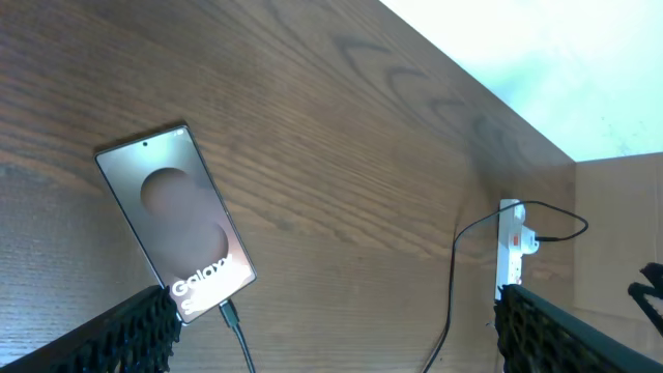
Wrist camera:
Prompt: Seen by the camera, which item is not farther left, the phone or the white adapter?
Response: The white adapter

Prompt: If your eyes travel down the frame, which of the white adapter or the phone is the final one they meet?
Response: The white adapter

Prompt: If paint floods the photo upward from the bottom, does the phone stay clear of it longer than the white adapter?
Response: Yes

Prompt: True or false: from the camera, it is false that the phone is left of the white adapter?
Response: False

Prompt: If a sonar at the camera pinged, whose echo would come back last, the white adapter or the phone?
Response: The white adapter

